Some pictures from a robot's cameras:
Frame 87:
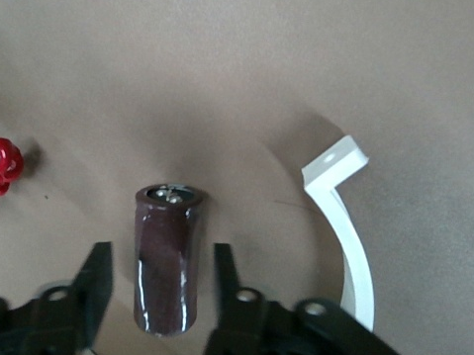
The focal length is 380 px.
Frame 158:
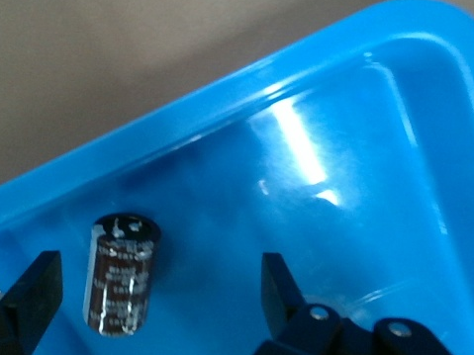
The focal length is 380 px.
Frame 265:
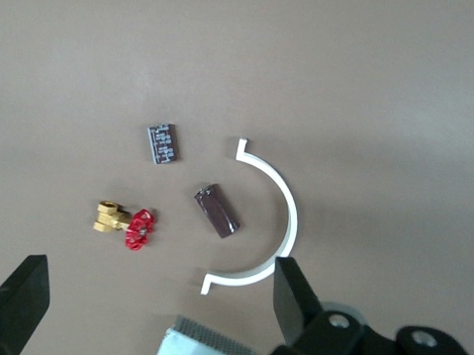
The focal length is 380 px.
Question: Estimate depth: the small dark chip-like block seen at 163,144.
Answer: Roughly 46.8 cm.

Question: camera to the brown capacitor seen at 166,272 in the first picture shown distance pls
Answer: Roughly 16.1 cm.

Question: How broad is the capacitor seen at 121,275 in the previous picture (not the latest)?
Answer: Roughly 2.7 cm.

